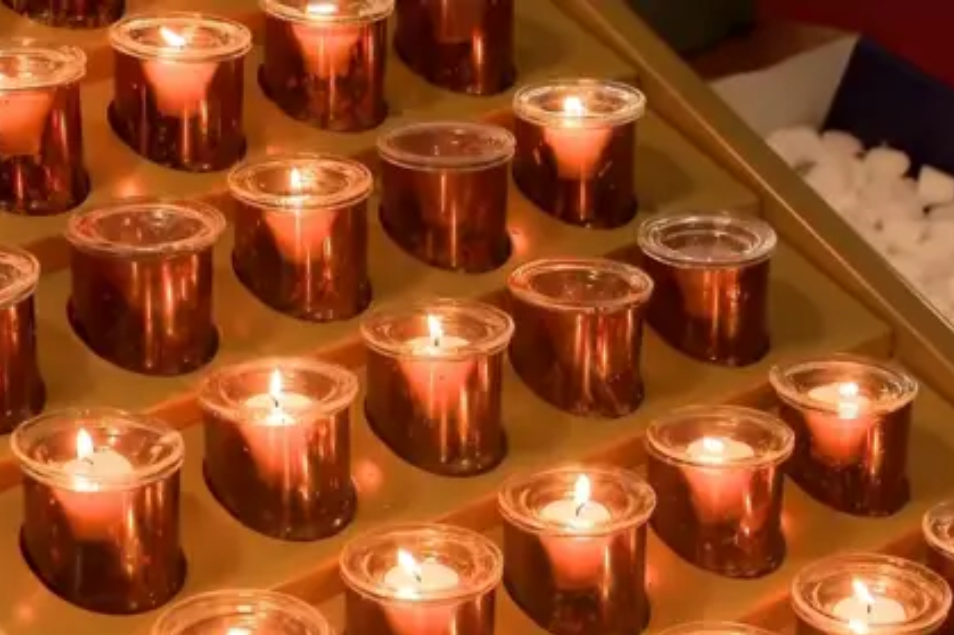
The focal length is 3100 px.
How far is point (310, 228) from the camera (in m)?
1.232
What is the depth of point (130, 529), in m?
1.120
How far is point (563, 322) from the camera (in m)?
1.256
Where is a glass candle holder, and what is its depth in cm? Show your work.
Location: (103, 508)
Edge pixels: (76, 410), (130, 613)
Apparent size = sqrt((130 - 76)^2 + (613 - 410)^2) = 210 px
Physical size: about 7.6 cm
Distance = focal length * physical size / apparent size = 3100 * 7.6 / 210 = 112.2 cm
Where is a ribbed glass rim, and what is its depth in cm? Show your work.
Location: (99, 424)
Edge pixels: (10, 442), (183, 449)
Apparent size = sqrt((183 - 10)^2 + (449 - 442)^2) = 173 px
Physical size: about 6.4 cm
Distance = focal length * physical size / apparent size = 3100 * 6.4 / 173 = 114.7 cm
